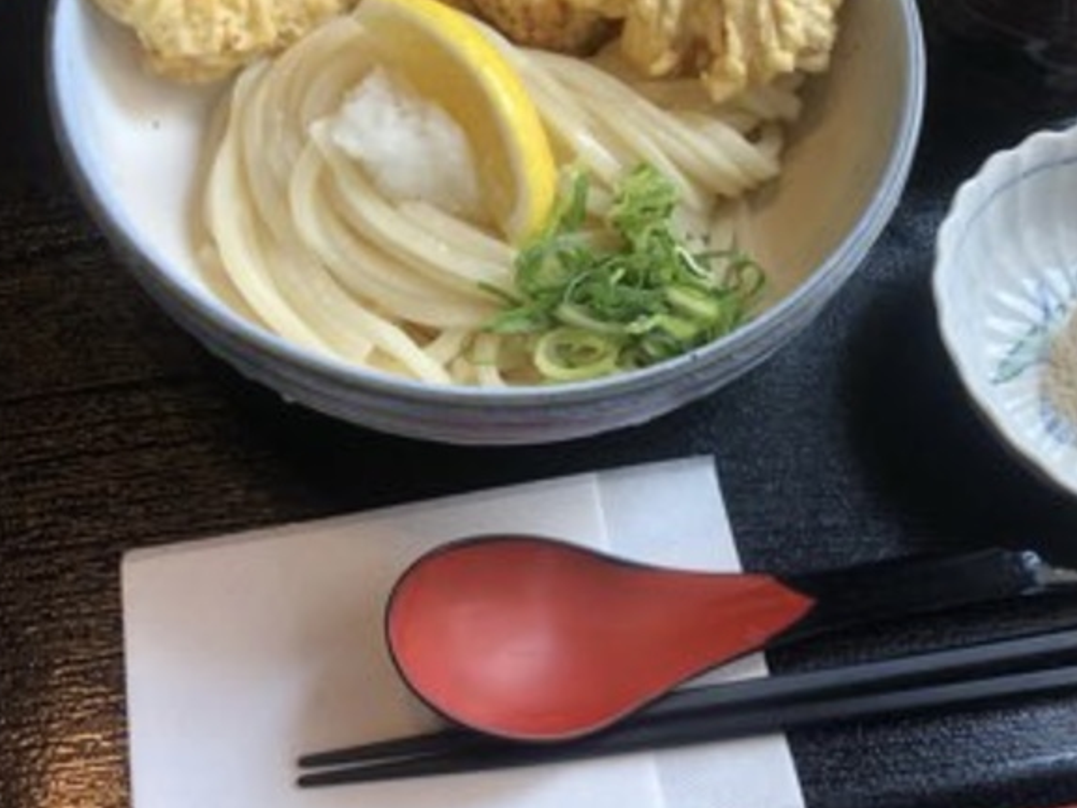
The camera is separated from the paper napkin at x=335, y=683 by 18 inches.
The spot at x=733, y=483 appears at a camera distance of 20 inches.
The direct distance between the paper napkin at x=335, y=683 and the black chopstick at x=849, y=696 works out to 4 inches.
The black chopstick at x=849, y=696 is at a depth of 18 inches.
